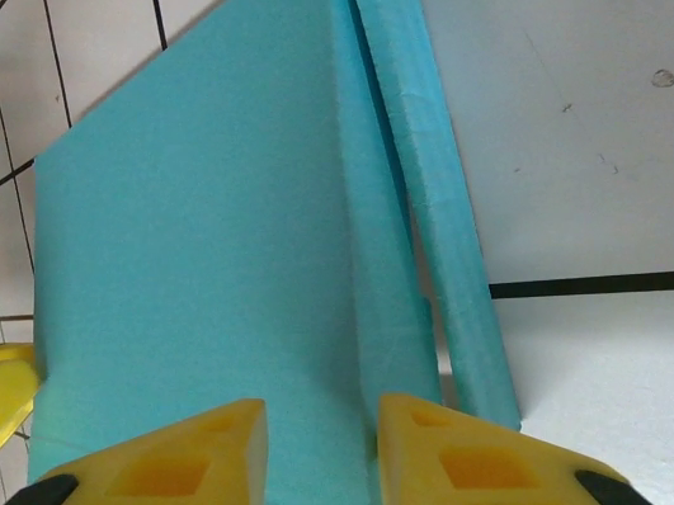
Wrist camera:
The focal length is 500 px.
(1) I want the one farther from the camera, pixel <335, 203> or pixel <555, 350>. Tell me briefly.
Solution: pixel <555, 350>
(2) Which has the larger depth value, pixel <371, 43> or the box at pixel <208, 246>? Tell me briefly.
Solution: The box at pixel <208, 246>, I'd say.
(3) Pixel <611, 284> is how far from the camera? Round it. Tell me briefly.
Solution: Approximately 12cm.
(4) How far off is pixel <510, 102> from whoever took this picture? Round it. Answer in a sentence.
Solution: Pixel <510, 102> sits about 12cm away.
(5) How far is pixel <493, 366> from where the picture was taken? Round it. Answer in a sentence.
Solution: That's 13cm.
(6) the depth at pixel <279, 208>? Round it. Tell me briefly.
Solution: 11cm.
